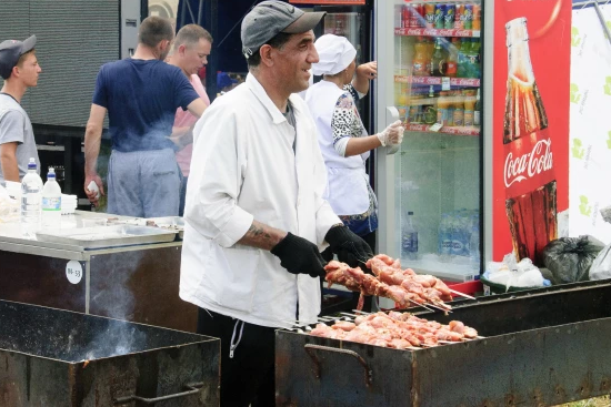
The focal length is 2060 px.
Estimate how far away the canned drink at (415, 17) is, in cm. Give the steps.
Endpoints: (417, 4), (414, 27)
Physical size ≈ 16.8 cm
Size in pixels = sqrt((417 - 414)^2 + (27 - 4)^2) = 23 px
Depth = focal length * physical size / size in pixels = 2060 * 16.8 / 23 = 1504.7 cm
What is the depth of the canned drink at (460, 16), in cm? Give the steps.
Endpoints: (459, 3), (459, 29)
Physical size ≈ 18.6 cm
Size in pixels = 29 - 3 = 26 px
Depth = focal length * physical size / size in pixels = 2060 * 18.6 / 26 = 1473.7 cm
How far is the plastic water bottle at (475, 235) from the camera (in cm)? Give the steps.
Endpoints: (474, 214), (474, 261)
Physical size ≈ 35.6 cm
Size in pixels = 261 - 214 = 47 px
Depth = focal length * physical size / size in pixels = 2060 * 35.6 / 47 = 1560.3 cm
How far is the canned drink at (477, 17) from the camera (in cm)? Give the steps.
Endpoints: (476, 3), (476, 30)
Physical size ≈ 19.5 cm
Size in pixels = 30 - 3 = 27 px
Depth = focal length * physical size / size in pixels = 2060 * 19.5 / 27 = 1487.8 cm
